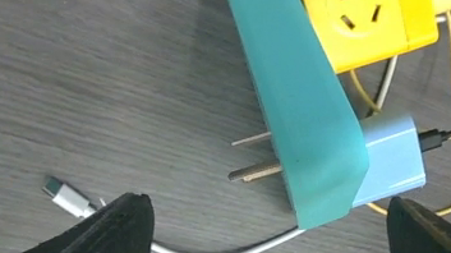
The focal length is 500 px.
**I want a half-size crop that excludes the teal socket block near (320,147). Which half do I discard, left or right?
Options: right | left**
right

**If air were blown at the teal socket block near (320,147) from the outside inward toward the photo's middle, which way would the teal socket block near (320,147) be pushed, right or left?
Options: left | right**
left

